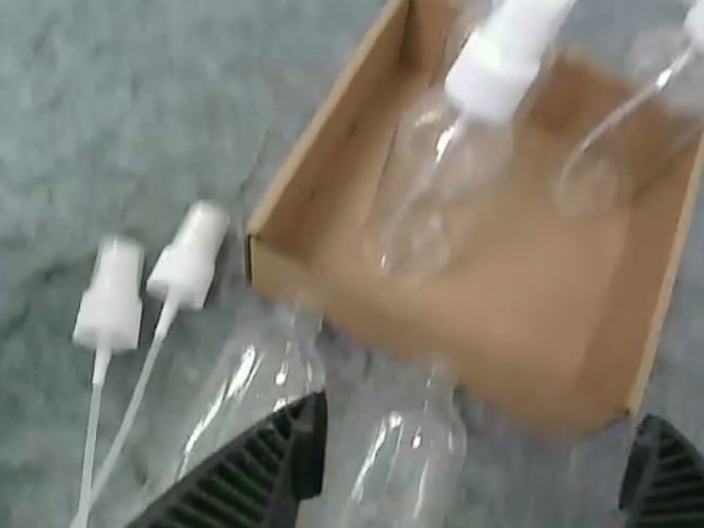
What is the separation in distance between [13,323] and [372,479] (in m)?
0.15

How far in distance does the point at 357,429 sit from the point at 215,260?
0.312 feet

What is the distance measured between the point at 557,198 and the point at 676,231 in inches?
2.81

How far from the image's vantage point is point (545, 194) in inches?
13.36

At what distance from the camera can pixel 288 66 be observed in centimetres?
33.1

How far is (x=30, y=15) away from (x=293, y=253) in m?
0.17

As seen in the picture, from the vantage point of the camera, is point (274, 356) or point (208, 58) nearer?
point (274, 356)

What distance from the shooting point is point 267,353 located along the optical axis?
26.9 cm

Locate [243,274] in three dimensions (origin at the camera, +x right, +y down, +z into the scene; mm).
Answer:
(-47, 5, 282)

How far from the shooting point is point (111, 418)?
0.824ft

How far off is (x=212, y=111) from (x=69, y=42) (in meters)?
0.08

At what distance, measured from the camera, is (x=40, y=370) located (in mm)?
256

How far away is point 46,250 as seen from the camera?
10.86 inches

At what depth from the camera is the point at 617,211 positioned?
338 mm

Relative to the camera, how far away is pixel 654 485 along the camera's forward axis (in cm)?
9.0

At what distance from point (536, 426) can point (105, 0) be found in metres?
0.29

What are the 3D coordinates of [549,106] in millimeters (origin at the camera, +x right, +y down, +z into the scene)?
(105, -83, 342)

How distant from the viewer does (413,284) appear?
1.013ft

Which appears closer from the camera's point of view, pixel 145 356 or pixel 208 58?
pixel 145 356

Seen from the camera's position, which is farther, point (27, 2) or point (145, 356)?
point (27, 2)

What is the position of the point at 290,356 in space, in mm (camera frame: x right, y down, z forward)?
(-26, 39, 271)
